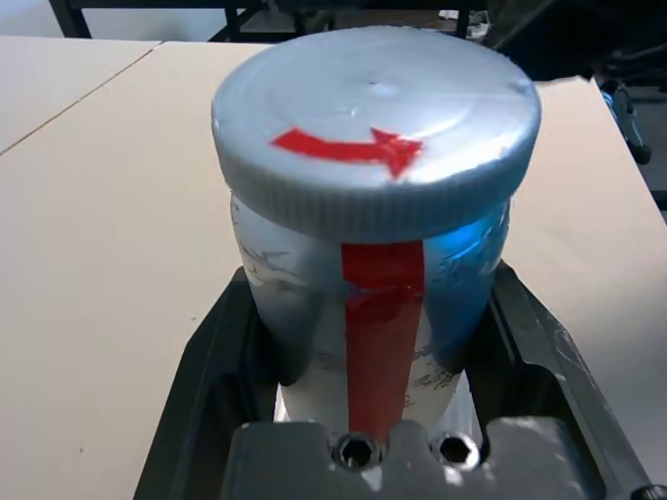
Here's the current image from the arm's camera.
Please determine how far apart the point at (436,229) and the grey cap seen at (375,143) are. [centimetres]
=> 1.7
Is the grey cap seen at (375,143) located more distant from the camera compared to the point at (218,335)?
=> no
How far back from the lens is the point at (378,274), in centimetres?
=> 7.8
Work out how far the point at (334,73) is from the camera's viewpoint. [centimetres]
=> 8.7
From the point at (321,360), how far is the point at (508,316), in centimetres?
=> 4.2
Report the depth value at the point at (436,229). [centimetres]
=> 7.3
